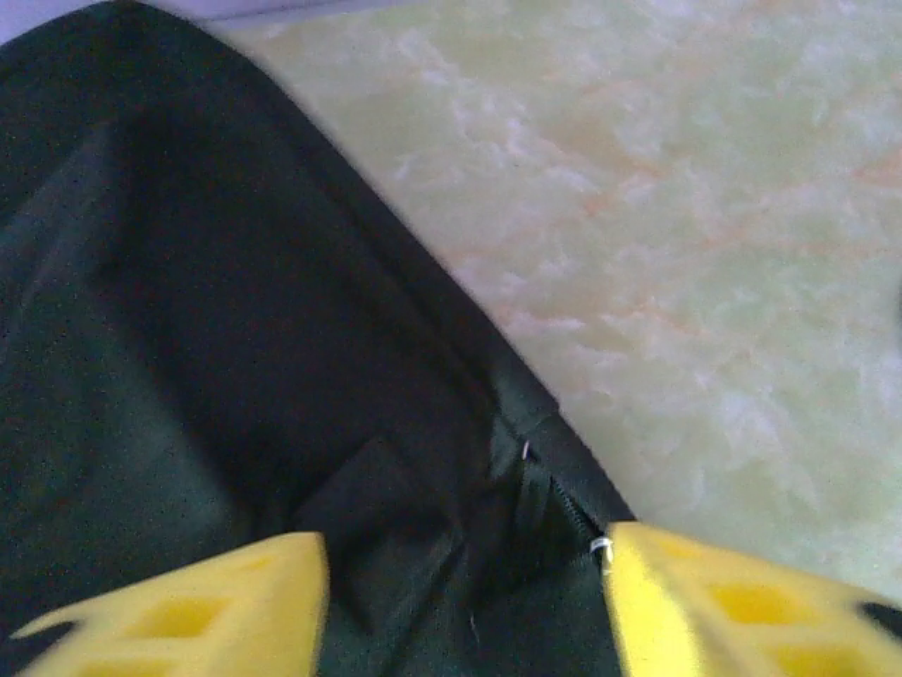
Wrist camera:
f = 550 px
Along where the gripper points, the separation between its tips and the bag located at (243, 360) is 13.0 centimeters.
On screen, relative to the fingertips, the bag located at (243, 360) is higher.
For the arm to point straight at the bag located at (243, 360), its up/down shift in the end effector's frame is 2.9 centimeters down.
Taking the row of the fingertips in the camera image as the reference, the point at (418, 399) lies above it.
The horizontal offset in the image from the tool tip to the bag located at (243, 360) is 8.8 centimeters to the left.
